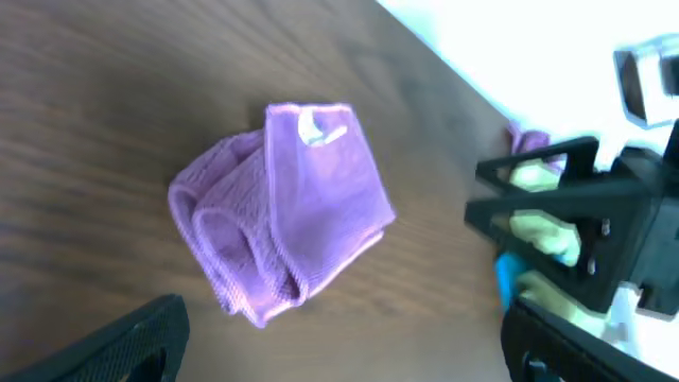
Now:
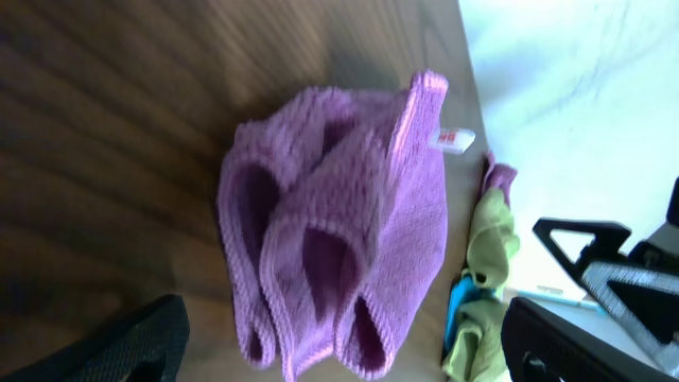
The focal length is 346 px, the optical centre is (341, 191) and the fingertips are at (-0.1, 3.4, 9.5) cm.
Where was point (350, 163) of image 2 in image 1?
[236, 176]
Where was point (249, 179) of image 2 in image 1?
[186, 201]
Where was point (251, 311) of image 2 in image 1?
[215, 279]
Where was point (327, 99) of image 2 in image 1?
[233, 141]
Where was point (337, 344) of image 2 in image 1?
[271, 286]
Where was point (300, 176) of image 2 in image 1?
[206, 188]
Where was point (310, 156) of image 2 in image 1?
[217, 175]
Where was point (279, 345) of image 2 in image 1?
[236, 296]
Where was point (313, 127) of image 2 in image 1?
[219, 160]
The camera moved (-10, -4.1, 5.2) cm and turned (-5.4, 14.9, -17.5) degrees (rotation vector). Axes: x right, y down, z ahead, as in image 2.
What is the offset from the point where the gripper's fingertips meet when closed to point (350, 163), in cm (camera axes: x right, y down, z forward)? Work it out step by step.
Same point in image 1: (236, 176)
Lens distortion: small
With the camera's turn undone = (236, 176) rotated by (5.4, -14.9, 17.5) degrees = (142, 89)
Parallax in x = 142 - 350 = -208 px
Pixels from centre = 142 - 341 = -199 px
Depth = (focal length · move right - pixels from centre · move ahead) / parallax = (346 · (-10) - (-199) · 5.2) / (-208) = (-3460 - (-1034.8)) / (-208) = -2425.2 / (-208) = 11.7 cm
Right of the camera = (x - centre x) · depth / focal length = (350 - 341) · 11.7 / 346 = 0.3 cm
Down from the camera = (y - centre y) · depth / focal length = (163 - 191) · 11.7 / 346 = -0.9 cm
Offset = (right, down, depth) - fingertips = (0.3, -0.9, 11.7) - (-0.1, 3.4, 9.5) = (0.4, -4.3, 2.2) cm
Between the fingers? no
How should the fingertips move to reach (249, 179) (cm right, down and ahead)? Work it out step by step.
Same point in image 1: (186, 201)
Lens distortion: small
With the camera's turn undone = (186, 201) rotated by (5.4, -14.9, 17.5) degrees = (71, 96)
Parallax in x = 71 - 249 = -178 px
Pixels from centre = 71 - 341 = -270 px
Depth = (focal length · move right - pixels from centre · move ahead) / parallax = (346 · (-10) - (-270) · 5.2) / (-178) = (-3460 - (-1404)) / (-178) = -2056 / (-178) = 11.6 cm
Right of the camera = (x - centre x) · depth / focal length = (249 - 341) · 11.6 / 346 = -3.1 cm
Down from the camera = (y - centre y) · depth / focal length = (179 - 191) · 11.6 / 346 = -0.4 cm
Offset = (right, down, depth) - fingertips = (-3.1, -0.4, 11.6) - (-0.1, 3.4, 9.5) = (-3.0, -3.8, 2.1) cm
Between the fingers? no
